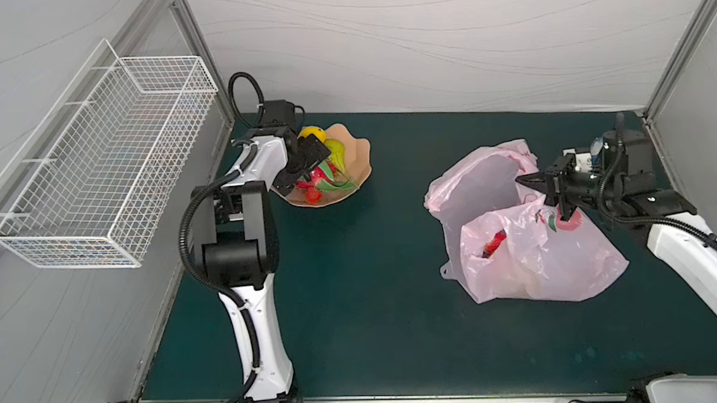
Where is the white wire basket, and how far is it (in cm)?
(91, 185), 69.6 cm
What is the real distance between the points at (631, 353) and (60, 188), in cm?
99.6
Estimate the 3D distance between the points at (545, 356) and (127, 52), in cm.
94.7
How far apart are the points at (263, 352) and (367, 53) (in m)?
0.73
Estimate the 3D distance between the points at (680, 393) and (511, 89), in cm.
81.7
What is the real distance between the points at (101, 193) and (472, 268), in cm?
61.5
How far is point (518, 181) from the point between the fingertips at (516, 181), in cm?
1.2
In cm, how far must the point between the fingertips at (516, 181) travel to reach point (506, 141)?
14.0
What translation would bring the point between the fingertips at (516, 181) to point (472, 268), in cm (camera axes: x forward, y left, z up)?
-0.6, 8.1, -15.8
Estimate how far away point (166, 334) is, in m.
0.86
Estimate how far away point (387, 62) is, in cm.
114.0
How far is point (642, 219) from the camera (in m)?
0.59
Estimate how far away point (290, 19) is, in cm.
104.3
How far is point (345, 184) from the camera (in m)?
1.04
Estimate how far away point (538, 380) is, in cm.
81.4
